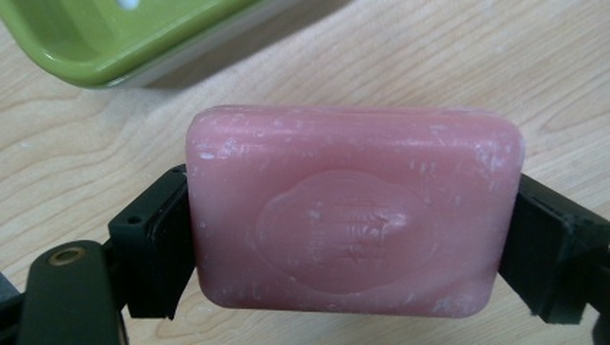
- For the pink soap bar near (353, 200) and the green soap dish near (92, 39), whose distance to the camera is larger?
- The green soap dish.
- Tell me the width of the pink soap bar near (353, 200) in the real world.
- Approx. 0.050 m.
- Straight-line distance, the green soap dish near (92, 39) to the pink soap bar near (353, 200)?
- Approx. 0.113 m.
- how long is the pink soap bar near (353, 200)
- Approx. 0.074 m.
